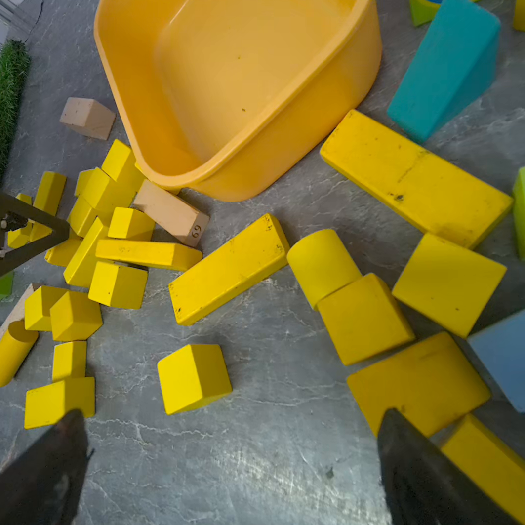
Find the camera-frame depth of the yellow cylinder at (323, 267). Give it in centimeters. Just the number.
16.4
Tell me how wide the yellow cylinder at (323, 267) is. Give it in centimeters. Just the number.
2.8
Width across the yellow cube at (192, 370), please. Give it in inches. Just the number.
1.6
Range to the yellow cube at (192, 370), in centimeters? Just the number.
19.3
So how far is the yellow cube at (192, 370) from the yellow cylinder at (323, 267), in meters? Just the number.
0.094
